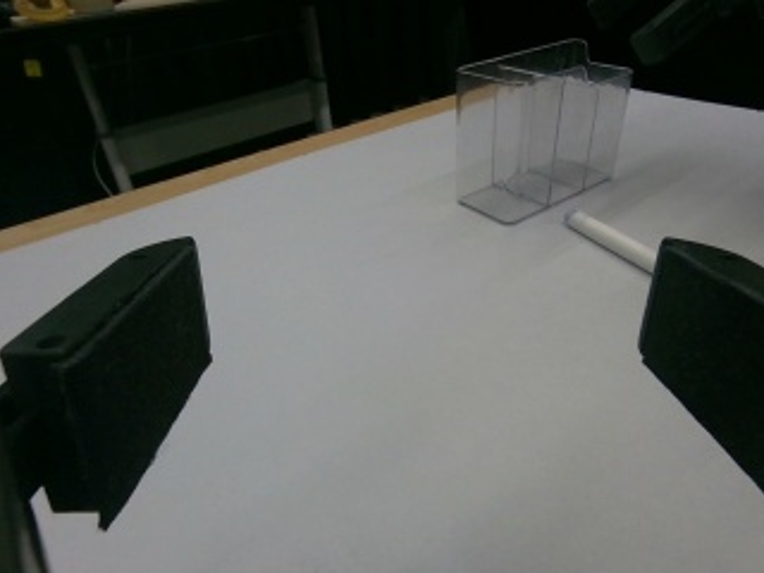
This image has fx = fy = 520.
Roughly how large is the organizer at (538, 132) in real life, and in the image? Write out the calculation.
True span: about 12.7 cm
Edge pixels: (544, 46), (544, 208)
Span in pixels = 208 - 46 = 162 px
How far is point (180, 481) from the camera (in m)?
0.222
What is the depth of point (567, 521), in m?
0.194
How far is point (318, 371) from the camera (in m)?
0.272
